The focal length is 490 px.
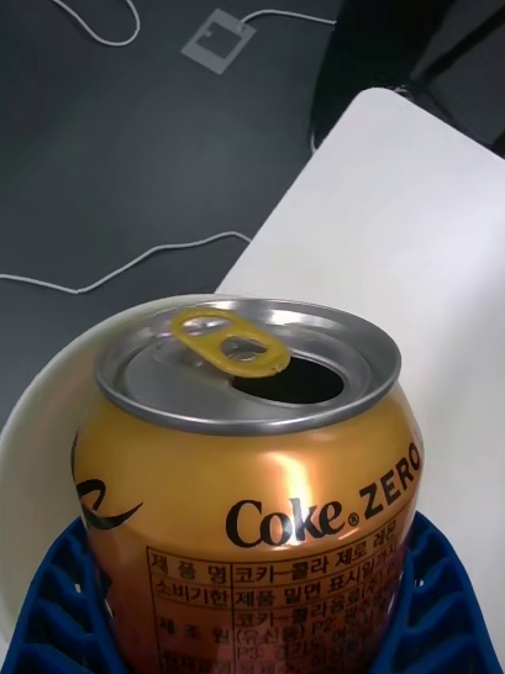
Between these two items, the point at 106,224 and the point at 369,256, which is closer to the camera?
the point at 369,256

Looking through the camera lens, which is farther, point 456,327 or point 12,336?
point 12,336

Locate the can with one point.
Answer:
(251, 496)

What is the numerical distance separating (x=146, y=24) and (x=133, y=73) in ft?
0.670

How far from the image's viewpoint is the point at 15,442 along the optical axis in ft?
0.732

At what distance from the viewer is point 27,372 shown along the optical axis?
1.225m

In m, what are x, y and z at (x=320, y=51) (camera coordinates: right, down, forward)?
(0.229, -0.965, 1.650)

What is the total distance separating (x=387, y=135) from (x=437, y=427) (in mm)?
366

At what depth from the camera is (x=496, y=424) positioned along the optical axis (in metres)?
0.514

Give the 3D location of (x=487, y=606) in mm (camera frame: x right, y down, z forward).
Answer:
(227, 261, 457)

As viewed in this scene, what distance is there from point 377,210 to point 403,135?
12.1 cm

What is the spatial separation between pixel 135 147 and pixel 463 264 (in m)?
1.170

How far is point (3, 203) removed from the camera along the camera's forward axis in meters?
1.347

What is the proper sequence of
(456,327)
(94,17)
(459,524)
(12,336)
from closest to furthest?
(459,524)
(456,327)
(12,336)
(94,17)

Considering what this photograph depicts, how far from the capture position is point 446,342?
1.758ft

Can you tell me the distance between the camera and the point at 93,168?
1.417 m

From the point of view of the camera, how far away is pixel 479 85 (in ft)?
5.537

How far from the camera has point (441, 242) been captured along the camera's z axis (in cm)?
57.4
